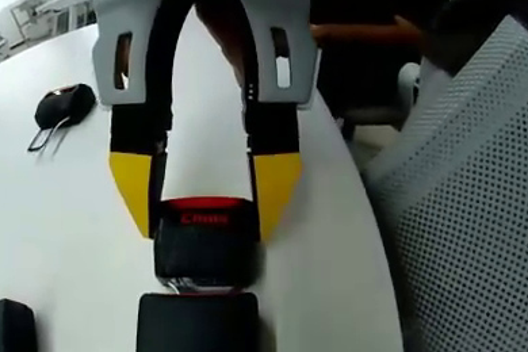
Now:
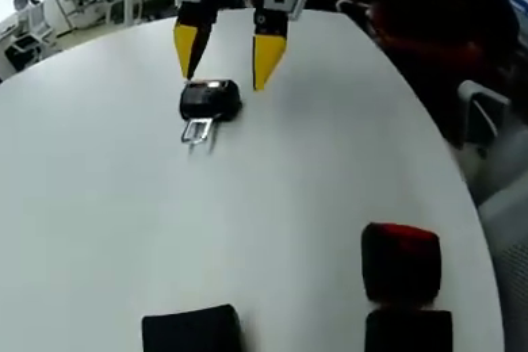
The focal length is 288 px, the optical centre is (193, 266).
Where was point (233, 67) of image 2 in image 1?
hidden
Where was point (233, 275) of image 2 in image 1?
[38, 270]
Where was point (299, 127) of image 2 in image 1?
hidden
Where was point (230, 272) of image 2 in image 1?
[37, 268]
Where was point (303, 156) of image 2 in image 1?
hidden
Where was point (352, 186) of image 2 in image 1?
[174, 167]
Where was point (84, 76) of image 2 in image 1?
out of view
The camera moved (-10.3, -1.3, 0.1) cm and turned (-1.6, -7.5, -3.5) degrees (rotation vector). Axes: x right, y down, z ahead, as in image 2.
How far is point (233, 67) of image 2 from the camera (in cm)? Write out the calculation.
Match in image 1: hidden, so can't triangulate
Estimated depth ≈ 27.6 cm
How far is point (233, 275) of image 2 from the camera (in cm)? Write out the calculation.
Match in image 1: (38, 270)
Lens distortion: too large to triangulate
Estimated depth ≈ 17.8 cm
